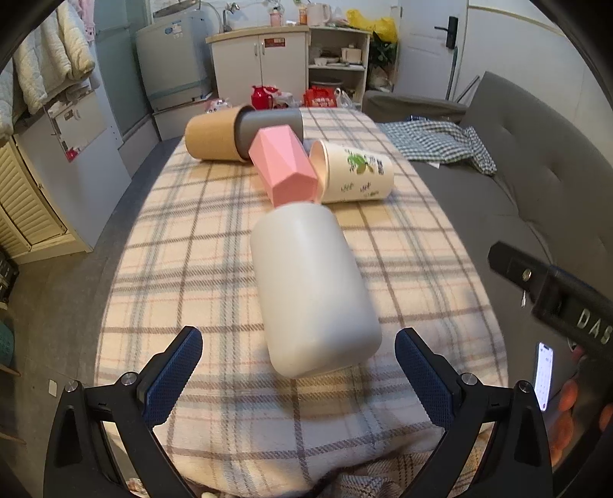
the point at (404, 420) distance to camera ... 12.0 cm.
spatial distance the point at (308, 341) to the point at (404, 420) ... 9.6 cm.
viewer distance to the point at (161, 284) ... 19.9 cm.
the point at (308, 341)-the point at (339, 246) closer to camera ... The point at (308, 341).
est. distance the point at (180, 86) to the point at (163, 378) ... 197.6 cm.
